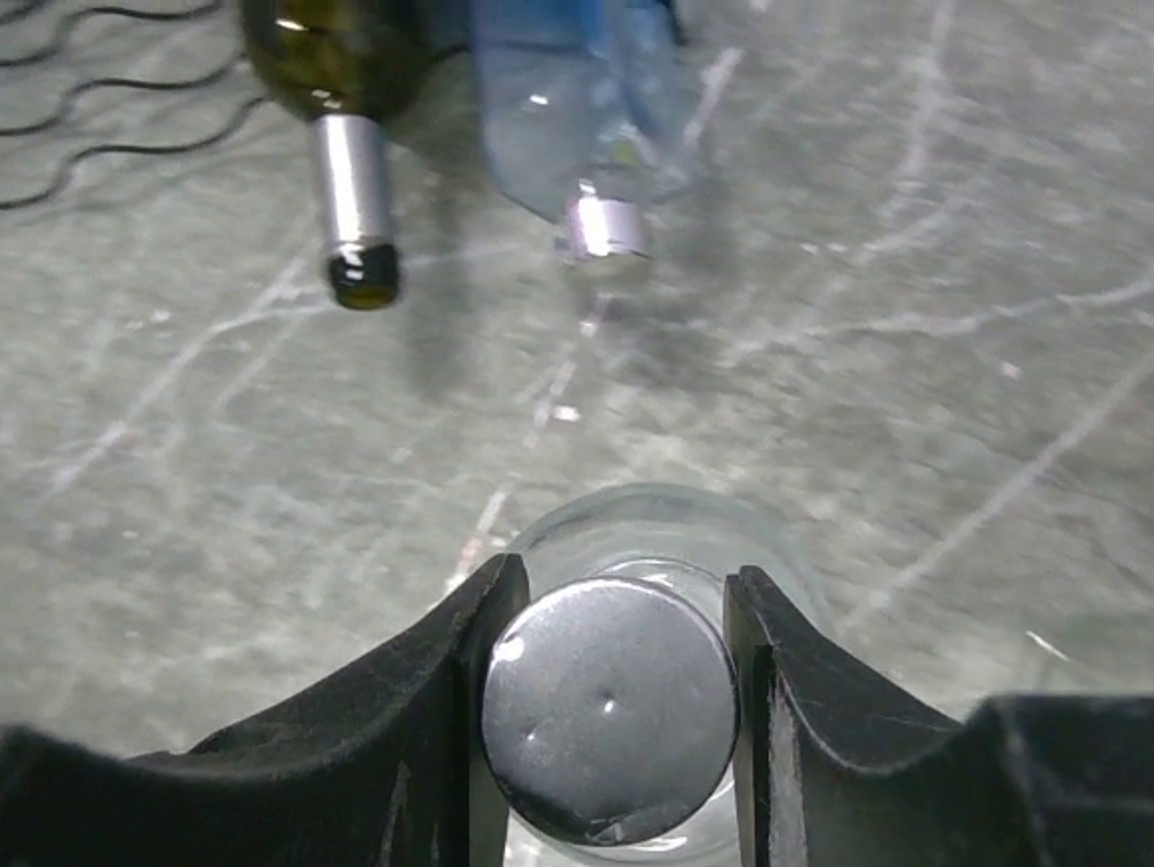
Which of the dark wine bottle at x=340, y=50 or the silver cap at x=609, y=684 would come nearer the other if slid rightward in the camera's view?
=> the dark wine bottle
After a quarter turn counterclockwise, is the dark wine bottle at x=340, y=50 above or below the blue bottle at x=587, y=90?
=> below
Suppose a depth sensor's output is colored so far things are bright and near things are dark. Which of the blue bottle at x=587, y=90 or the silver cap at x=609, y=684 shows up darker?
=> the silver cap
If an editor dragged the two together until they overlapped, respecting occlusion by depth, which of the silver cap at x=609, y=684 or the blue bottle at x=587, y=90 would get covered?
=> the blue bottle
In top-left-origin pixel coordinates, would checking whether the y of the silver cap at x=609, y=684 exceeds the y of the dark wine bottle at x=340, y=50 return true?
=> yes
